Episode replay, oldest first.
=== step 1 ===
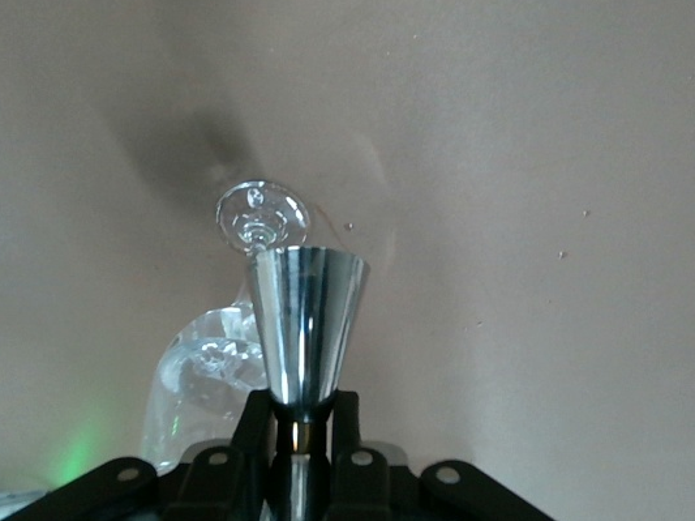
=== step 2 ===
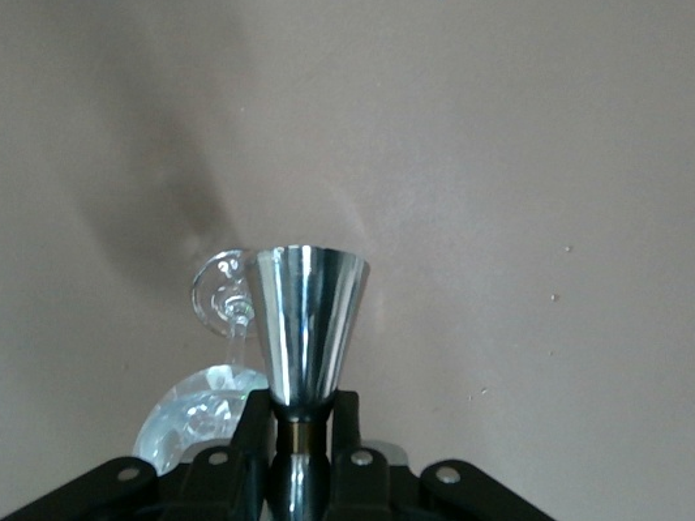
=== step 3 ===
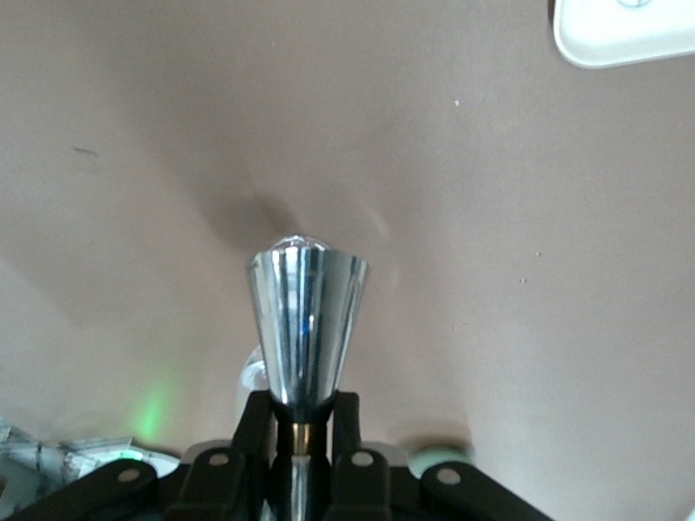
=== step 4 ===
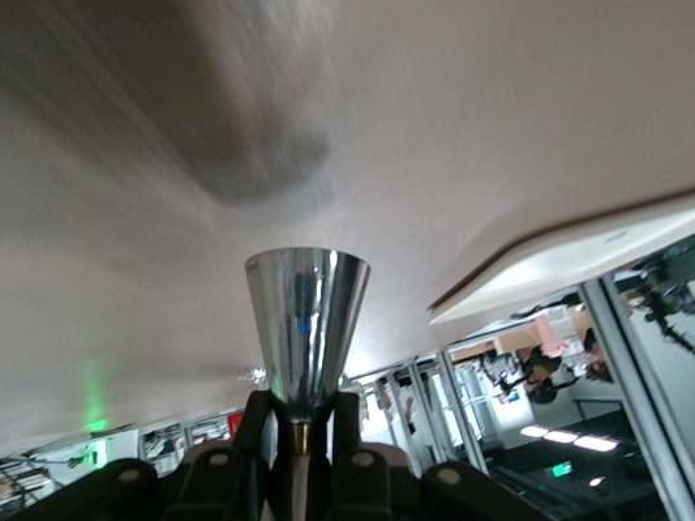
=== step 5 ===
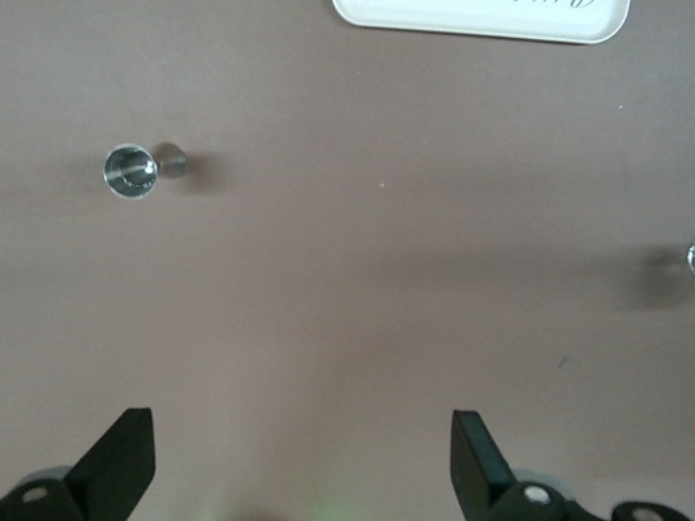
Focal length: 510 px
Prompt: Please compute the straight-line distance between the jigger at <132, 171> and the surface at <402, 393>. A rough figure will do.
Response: 0.41 metres

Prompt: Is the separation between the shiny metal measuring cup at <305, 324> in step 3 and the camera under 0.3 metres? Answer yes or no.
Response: yes

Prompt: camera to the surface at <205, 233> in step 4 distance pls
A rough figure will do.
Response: 0.18 metres

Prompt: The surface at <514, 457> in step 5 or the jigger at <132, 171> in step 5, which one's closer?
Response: the jigger at <132, 171> in step 5

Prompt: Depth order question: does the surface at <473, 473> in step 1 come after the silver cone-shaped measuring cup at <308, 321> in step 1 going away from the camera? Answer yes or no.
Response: no

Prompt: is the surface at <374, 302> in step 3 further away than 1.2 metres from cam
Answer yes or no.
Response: no

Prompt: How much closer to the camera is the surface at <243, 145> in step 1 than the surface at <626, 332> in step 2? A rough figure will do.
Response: 0.07 metres

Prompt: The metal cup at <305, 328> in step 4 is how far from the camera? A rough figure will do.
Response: 0.14 metres

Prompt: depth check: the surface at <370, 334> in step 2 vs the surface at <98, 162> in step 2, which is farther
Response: the surface at <370, 334> in step 2

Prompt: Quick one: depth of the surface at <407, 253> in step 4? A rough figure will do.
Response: 0.30 metres

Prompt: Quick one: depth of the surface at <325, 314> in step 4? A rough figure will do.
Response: 0.14 metres

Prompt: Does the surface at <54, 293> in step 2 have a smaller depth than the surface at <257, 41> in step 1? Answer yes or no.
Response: no

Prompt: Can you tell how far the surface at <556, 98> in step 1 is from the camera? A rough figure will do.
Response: 0.30 metres

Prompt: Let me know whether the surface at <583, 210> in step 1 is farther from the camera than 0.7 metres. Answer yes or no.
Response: no

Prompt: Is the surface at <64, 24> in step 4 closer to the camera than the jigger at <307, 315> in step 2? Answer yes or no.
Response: yes

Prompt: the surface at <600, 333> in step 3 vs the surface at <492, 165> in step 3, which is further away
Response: the surface at <600, 333> in step 3

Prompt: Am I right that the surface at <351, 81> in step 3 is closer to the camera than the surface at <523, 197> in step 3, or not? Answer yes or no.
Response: yes

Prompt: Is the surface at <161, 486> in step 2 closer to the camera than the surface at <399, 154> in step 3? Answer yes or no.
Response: yes

